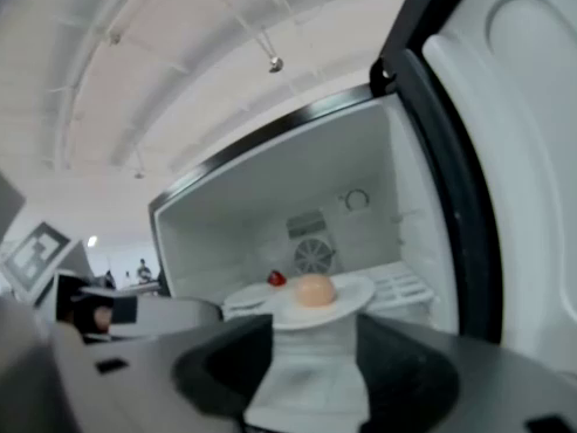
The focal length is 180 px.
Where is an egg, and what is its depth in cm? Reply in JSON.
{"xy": [314, 290], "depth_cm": 20.1}
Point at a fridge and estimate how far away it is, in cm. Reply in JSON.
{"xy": [450, 146], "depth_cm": 7.8}
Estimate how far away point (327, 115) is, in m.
0.150
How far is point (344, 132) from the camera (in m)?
0.169
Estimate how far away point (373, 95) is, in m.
0.136
